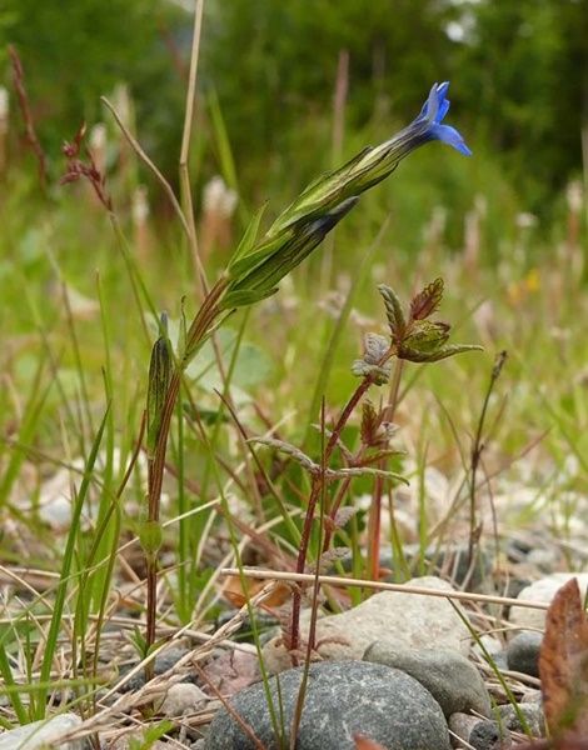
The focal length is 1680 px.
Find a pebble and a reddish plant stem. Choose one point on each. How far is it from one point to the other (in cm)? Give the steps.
Pebble: pixel (385, 626), depth ~ 45.2 cm
Reddish plant stem: pixel (160, 450), depth ~ 40.0 cm
Offset in the image plane ~ 7.5 cm
Depth offset = 45.2 - 40.0 = 5.2 cm
Straight-line distance = sqrt(offset in the image plane**2 + depth offset**2) = sqrt(7.5**2 + 5.2**2) = 9.1 cm
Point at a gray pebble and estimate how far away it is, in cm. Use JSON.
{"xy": [438, 675], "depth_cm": 41.0}
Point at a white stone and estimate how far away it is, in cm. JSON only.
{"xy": [183, 699], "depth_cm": 42.8}
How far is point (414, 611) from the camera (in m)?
0.461
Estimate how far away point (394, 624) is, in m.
0.454
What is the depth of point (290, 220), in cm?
38.3
